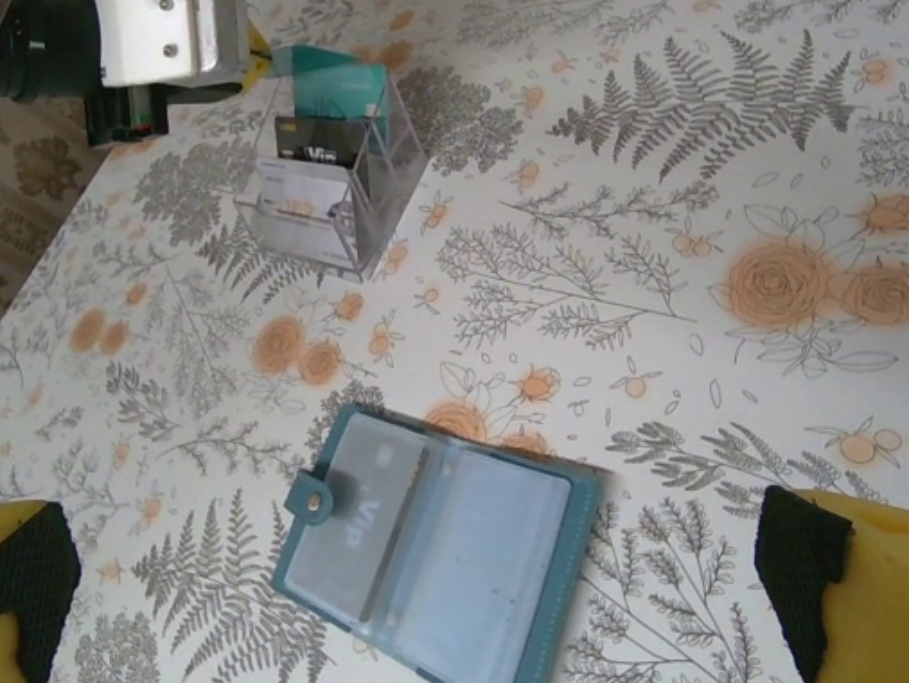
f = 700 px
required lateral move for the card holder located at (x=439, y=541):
right
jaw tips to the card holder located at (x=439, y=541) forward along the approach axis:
6.8 in
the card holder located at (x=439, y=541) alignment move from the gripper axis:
0.6 in to the right, then 7.3 in down
